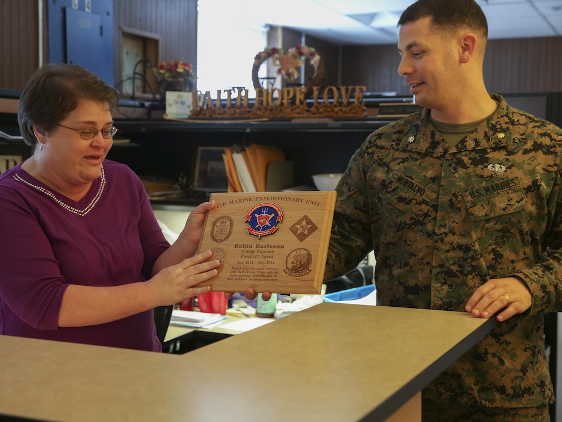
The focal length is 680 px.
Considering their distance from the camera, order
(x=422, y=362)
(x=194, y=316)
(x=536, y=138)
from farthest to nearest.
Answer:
(x=194, y=316), (x=536, y=138), (x=422, y=362)

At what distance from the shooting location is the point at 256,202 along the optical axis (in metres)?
1.74

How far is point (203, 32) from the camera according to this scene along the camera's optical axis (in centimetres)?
772

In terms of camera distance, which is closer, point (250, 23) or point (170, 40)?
point (170, 40)

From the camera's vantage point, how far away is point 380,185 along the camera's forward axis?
1.87 metres

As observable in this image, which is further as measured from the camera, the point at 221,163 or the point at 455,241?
the point at 221,163

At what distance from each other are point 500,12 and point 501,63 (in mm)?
1913

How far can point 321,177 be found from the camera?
304cm

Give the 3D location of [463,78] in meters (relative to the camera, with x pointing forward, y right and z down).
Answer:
(1.77, 0.47, -0.34)

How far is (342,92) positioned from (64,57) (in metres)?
2.72

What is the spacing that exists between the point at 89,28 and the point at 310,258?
408 cm

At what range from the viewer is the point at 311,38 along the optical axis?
10110 millimetres

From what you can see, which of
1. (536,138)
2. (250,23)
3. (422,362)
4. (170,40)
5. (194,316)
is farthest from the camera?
(250,23)

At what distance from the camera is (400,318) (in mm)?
1510

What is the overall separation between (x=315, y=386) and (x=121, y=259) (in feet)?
2.79

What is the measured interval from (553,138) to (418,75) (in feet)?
1.22

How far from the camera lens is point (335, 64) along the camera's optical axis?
10.9 metres

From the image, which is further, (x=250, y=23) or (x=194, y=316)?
(x=250, y=23)

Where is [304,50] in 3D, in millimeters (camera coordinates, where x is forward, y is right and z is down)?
(3424, 119, -803)

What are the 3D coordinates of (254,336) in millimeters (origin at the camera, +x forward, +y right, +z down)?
(1344, -53, 246)

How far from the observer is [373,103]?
10.7 ft

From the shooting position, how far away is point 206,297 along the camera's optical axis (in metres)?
2.98

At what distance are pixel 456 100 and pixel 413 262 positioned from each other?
44cm
